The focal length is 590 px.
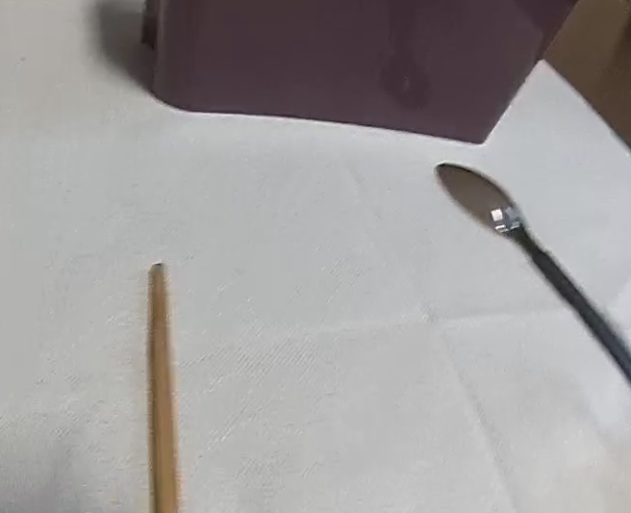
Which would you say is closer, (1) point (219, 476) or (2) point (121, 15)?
(1) point (219, 476)

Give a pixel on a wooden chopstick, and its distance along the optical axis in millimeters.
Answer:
[163, 386], 154 millimeters

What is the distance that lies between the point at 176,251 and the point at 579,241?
0.680 feet

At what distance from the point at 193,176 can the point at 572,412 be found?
0.543 ft

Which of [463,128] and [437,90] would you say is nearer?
[437,90]

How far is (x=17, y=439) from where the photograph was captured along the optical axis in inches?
5.09

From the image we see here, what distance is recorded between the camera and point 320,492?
0.486 ft

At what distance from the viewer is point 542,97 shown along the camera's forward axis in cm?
41.3

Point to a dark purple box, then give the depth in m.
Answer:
(355, 20), 0.233 m

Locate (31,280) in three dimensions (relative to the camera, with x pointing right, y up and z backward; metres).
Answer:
(-0.084, -0.005, -0.163)

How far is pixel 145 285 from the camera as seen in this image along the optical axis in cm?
17.5

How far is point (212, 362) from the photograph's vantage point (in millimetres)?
165

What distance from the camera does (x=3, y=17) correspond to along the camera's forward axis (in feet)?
0.880

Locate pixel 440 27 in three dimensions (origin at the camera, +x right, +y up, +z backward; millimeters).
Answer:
(57, 103, -245)

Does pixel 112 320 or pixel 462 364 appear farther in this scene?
pixel 462 364

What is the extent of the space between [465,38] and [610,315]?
14.0 cm

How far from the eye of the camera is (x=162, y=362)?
0.522 ft

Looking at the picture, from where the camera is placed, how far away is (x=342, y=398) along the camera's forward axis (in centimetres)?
17.1

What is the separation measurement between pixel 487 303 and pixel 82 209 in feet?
0.499
